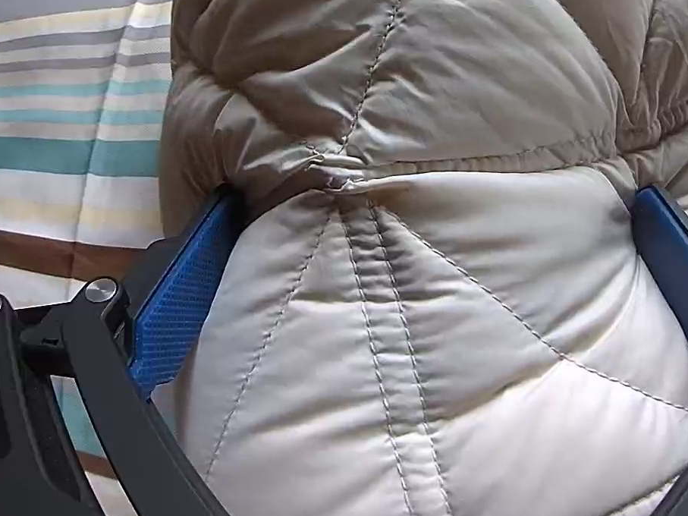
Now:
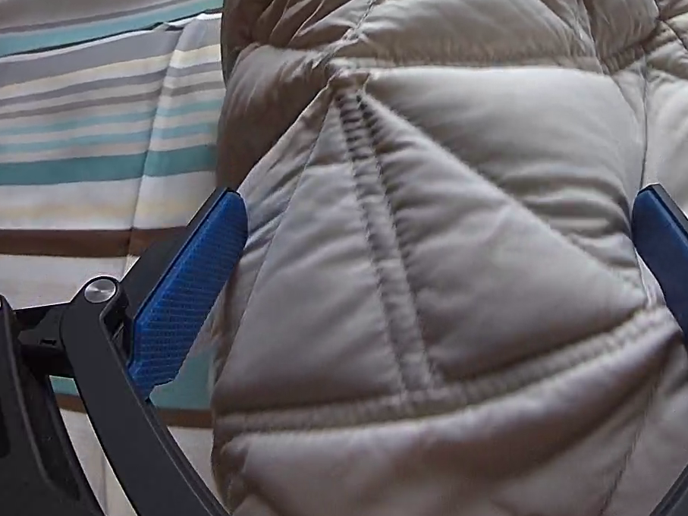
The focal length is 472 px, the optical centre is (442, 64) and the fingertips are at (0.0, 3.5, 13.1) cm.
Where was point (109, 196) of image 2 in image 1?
[52, 195]
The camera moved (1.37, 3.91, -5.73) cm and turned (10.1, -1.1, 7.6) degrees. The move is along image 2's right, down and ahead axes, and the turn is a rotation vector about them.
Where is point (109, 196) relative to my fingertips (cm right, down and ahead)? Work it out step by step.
Match in image 1: (52, 195)
Lens distortion: too large to triangulate
Depth ≈ 20.4 cm
Right of the camera ≈ -18.3 cm
Down from the camera ≈ 7.3 cm
From the fingertips = (right, down, depth) - fingertips = (-18.3, 7.3, 20.4) - (0.0, 3.5, 13.1) = (-18.3, 3.8, 7.3) cm
Would closing now pinch that exact spot? no
